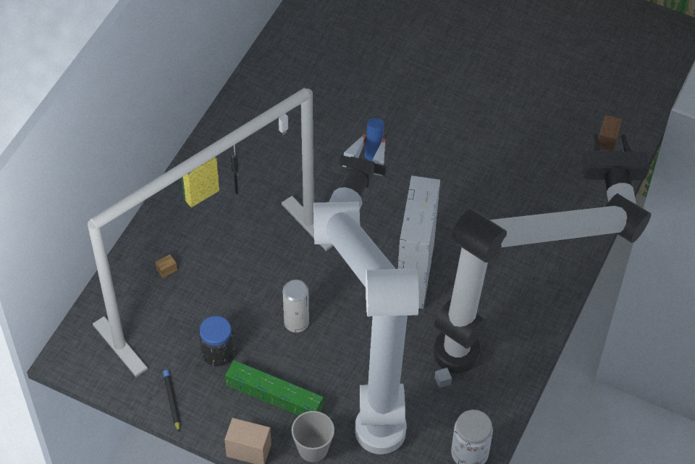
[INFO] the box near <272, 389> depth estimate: 327cm
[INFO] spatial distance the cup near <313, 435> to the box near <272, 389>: 12cm
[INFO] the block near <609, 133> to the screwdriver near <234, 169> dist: 81cm
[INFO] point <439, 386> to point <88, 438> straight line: 97cm
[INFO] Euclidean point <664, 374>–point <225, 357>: 126cm
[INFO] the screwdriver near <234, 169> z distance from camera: 318cm
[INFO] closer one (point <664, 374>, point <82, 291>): point <82, 291>
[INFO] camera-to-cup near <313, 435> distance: 325cm
